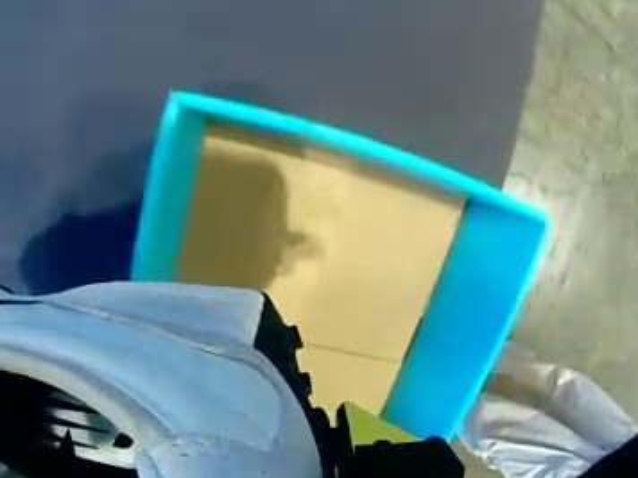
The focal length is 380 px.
Hey, which is nearer the camera, point (438, 52) or point (513, 364)? Return JSON. Answer: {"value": "point (438, 52)"}
How far into the scene is point (364, 49), counting from the camera? [centimeters] Return JSON. Answer: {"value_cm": 35.1}
Next, the distance between point (513, 364) and point (387, 292). [centimeters] Return JSON. Answer: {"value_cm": 102.5}
